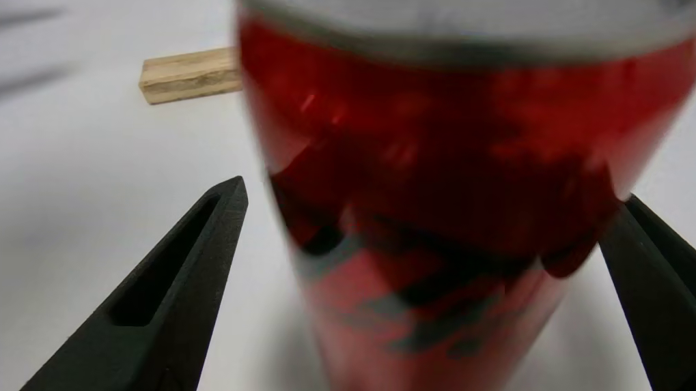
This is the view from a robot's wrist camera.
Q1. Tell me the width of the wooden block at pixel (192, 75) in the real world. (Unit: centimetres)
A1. 3 centimetres

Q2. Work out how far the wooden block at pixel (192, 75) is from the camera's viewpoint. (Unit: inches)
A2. 12 inches

